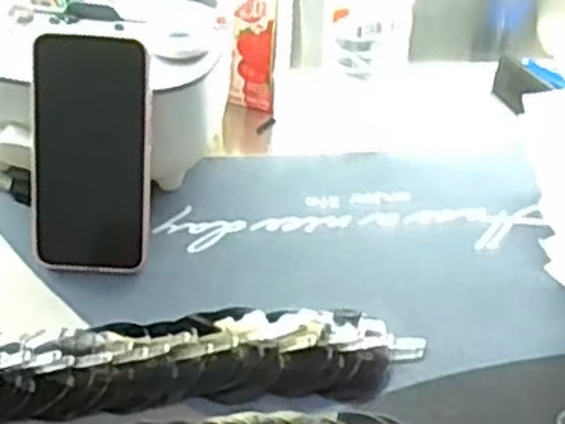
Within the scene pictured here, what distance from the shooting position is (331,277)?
0.635 meters

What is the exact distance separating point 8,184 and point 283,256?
22.3cm

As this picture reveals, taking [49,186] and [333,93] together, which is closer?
[49,186]

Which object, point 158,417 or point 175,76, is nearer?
point 158,417

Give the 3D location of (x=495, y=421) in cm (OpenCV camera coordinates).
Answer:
(13.1, 12.9, 53.9)

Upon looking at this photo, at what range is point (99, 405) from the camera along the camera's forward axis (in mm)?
540

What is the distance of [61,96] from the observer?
0.605m

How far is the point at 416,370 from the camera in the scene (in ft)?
1.874

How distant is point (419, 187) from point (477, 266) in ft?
0.312

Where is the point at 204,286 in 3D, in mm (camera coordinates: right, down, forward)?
(-54, 52, 627)

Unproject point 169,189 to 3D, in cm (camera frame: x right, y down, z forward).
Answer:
(-8.8, -1.8, 70.4)

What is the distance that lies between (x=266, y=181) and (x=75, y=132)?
166 millimetres

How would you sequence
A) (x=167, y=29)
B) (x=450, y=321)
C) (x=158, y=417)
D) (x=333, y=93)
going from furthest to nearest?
(x=333, y=93) > (x=167, y=29) > (x=450, y=321) > (x=158, y=417)

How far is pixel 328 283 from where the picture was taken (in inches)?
24.84

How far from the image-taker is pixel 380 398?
21.83 inches

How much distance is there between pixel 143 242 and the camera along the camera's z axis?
635 mm

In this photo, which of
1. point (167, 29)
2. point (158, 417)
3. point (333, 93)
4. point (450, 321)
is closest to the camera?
point (158, 417)

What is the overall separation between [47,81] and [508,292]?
1.131ft

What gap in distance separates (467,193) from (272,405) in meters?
0.255

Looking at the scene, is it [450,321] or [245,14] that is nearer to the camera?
[450,321]

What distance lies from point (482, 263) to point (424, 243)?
0.046m

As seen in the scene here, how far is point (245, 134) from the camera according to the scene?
2.613ft

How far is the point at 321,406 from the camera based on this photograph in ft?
1.797
